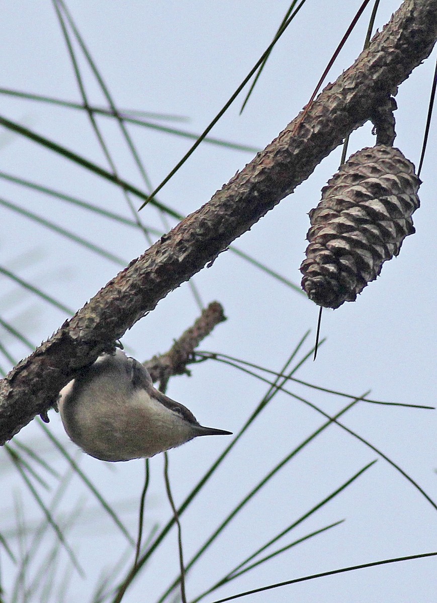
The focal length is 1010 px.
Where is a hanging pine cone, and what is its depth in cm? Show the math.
Pixel: (358, 224)
Endpoints: (317, 304), (398, 149)
Size in pixels = √((398 − 317)² + (304 − 149)²) = 175 px
Actual size ≈ 7.3 cm
Distance = focal length × actual size / size in pixels = 1010 × 7.3 / 175 = 42.1 cm
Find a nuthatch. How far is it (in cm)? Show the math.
Pixel: (124, 412)
Endpoints: (60, 392), (229, 434)
Size in pixels = √((229 − 60)² + (434 − 392)²) = 174 px
Actual size ≈ 9.3 cm
Distance = focal length × actual size / size in pixels = 1010 × 9.3 / 174 = 54.0 cm
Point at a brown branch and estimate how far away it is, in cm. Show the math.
Pixel: (184, 346)
Endpoints: (153, 380), (221, 305)
Size in pixels = √((221 − 153)² + (380 − 305)²) = 101 px
Actual size ≈ 6.0 cm
Distance = focal length × actual size / size in pixels = 1010 × 6.0 / 101 = 60.0 cm
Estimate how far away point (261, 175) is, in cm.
43.5
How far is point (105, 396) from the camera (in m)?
0.529
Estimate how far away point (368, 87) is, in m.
0.430
